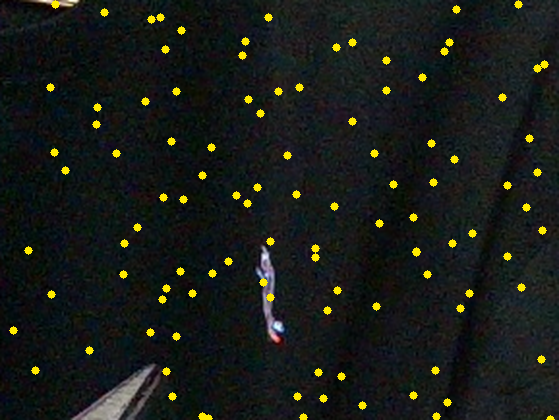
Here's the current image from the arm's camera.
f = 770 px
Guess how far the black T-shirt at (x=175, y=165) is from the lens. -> Approximately 28.5 centimetres.
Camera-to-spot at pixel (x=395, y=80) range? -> Approximately 25.8 centimetres.
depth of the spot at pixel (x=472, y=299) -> Approximately 30.0 centimetres.
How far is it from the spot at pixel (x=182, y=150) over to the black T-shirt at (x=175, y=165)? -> Approximately 0.7 centimetres.
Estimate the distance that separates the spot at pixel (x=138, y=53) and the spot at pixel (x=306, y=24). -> Approximately 5.6 centimetres.
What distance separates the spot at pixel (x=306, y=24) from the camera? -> Approximately 25.6 centimetres.
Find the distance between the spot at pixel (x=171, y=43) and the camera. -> Approximately 26.3 centimetres.
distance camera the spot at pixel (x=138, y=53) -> Approximately 26.4 centimetres.
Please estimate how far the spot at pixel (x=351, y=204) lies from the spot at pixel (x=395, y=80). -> Approximately 4.9 centimetres.
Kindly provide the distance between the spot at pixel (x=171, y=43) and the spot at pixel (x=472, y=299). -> Approximately 14.7 centimetres.
